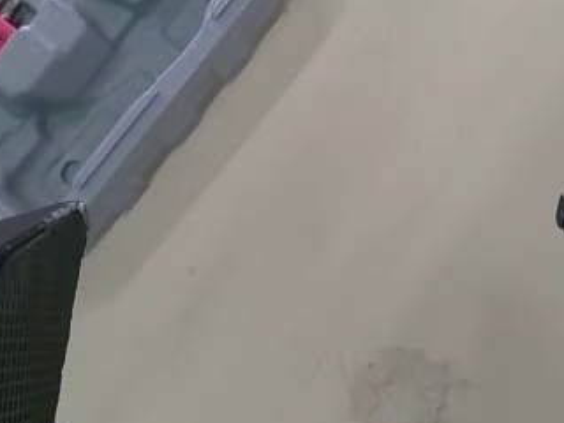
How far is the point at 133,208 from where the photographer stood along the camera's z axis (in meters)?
0.21

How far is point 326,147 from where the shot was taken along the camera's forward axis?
0.631ft

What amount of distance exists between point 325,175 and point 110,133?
0.06 metres

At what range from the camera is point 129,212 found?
0.21 meters

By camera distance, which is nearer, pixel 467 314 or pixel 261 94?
pixel 467 314

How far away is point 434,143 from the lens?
0.604ft

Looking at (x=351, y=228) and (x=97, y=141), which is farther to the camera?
(x=97, y=141)

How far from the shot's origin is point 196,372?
7.46 inches

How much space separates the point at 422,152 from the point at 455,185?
0.041 ft

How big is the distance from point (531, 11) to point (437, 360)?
94 mm

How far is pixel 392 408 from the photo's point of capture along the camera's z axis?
0.570ft

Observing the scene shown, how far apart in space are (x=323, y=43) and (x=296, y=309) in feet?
0.25

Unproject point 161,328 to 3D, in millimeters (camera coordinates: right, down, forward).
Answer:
(-33, 32, 195)

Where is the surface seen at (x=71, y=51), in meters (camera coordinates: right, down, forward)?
(-0.066, -0.050, 0.213)

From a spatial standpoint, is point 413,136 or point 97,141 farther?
point 97,141

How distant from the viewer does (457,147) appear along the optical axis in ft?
0.60

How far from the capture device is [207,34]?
195 mm

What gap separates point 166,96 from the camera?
0.20 meters

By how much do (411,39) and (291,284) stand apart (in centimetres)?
7.5

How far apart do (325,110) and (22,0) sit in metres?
0.11

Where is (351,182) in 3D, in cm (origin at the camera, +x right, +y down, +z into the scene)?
(1.9, -0.8, 18.8)
